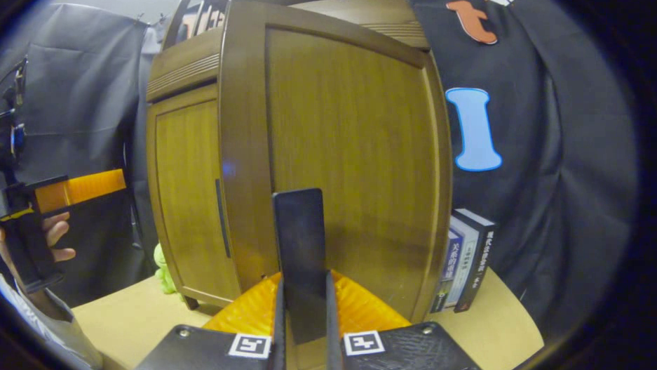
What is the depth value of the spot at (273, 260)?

That's 4.8 in.

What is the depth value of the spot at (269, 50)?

That's 4.5 in.

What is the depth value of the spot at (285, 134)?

That's 4.8 in.

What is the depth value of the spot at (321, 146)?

That's 5.2 in.

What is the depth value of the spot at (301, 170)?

That's 5.0 in.

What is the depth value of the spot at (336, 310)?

That's 3.5 in.

